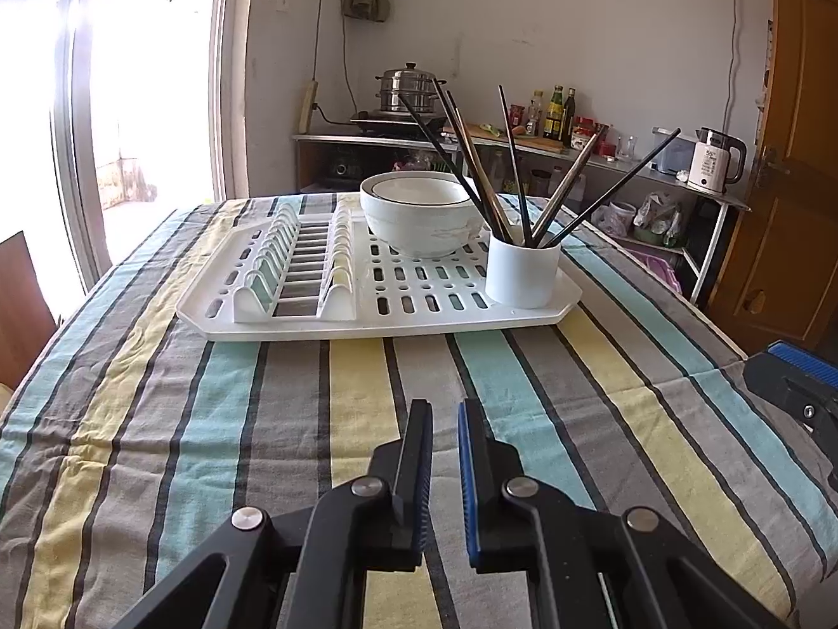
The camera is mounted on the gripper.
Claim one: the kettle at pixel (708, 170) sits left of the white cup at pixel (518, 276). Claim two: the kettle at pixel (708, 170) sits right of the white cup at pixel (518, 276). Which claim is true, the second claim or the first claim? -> The second claim.
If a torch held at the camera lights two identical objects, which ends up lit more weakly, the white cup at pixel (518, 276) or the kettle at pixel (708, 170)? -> The kettle.
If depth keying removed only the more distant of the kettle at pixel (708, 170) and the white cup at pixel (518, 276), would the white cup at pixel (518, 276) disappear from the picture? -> No.
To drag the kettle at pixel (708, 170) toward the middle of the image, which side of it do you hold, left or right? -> Left.
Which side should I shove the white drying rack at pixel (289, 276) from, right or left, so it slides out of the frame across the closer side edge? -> Right.
